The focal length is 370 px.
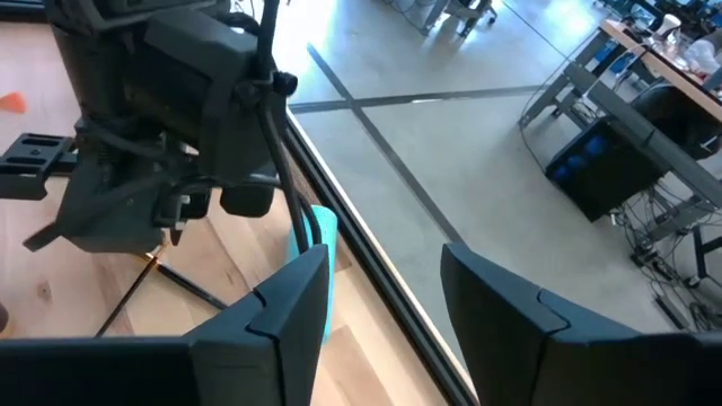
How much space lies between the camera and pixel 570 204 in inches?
92.13

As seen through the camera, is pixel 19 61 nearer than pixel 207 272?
No

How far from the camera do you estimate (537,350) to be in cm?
6.1

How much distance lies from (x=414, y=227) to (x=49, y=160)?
154.1 cm

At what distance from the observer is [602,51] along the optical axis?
236.1 centimetres

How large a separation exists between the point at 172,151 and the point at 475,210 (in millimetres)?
1869

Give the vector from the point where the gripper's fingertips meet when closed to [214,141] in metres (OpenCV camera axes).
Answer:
(-0.081, -0.047, 0.069)

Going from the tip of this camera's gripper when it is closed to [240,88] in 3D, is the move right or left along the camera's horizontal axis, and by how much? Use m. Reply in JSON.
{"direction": "left", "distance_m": 0.067}

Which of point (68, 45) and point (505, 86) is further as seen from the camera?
point (505, 86)

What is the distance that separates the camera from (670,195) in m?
2.325

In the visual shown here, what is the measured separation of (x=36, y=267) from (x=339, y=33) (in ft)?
8.468

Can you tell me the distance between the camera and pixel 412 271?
153.6 cm

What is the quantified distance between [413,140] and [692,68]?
1.692m

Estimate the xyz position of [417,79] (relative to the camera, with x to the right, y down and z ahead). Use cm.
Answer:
(41.2, -84.8, 258.7)

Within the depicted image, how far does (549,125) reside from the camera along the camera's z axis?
2907 mm

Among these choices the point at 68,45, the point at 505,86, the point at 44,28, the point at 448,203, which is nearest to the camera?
the point at 68,45

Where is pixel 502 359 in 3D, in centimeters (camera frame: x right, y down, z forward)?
(2.8, 3.2, 7.3)

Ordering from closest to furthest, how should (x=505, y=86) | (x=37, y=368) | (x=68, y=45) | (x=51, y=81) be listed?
(x=37, y=368) < (x=68, y=45) < (x=51, y=81) < (x=505, y=86)

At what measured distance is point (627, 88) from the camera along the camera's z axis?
2.394 meters

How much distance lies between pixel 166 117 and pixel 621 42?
2.676 metres

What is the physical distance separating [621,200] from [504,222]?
2.604ft

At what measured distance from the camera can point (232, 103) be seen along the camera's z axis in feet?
0.570

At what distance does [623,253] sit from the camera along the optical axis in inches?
87.52

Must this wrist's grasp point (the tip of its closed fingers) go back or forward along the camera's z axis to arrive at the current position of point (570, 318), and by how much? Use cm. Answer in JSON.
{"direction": "back", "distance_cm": 4.6}

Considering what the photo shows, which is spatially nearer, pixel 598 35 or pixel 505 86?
pixel 598 35

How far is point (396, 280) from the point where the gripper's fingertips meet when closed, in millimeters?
319

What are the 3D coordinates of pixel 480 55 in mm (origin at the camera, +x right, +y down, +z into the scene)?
(1079, -1288, 3275)
